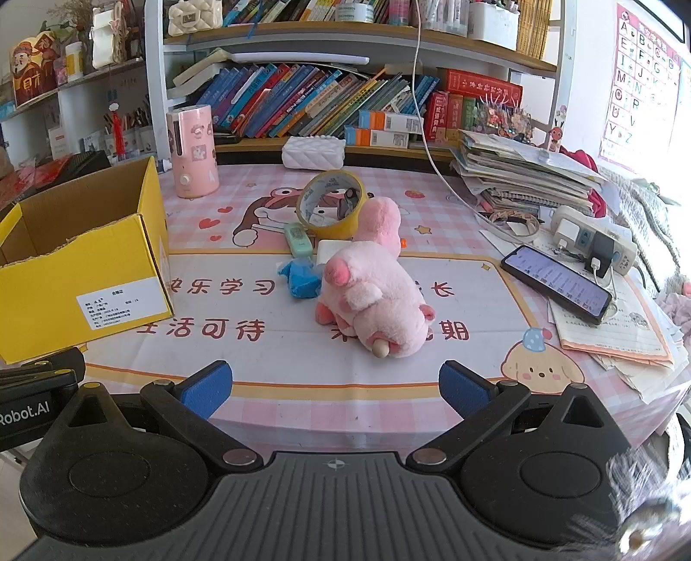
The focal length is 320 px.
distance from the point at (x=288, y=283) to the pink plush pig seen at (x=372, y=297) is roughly 11.4 cm
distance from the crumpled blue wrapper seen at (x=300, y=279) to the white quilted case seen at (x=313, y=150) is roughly 38.0 cm
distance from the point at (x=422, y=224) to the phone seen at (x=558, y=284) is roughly 22.3 cm
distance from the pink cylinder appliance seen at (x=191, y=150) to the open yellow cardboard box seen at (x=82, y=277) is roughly 33.6 cm
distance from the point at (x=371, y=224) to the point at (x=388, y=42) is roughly 58.8 cm
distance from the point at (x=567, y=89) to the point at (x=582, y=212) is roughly 32.8 cm
